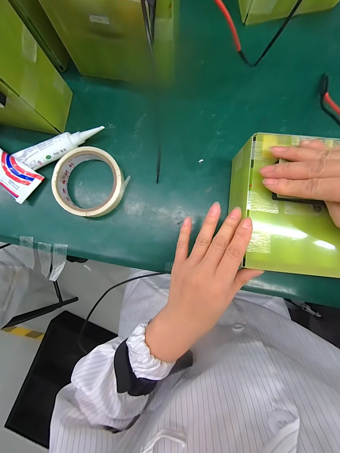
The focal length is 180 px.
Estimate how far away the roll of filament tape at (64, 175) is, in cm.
25.7
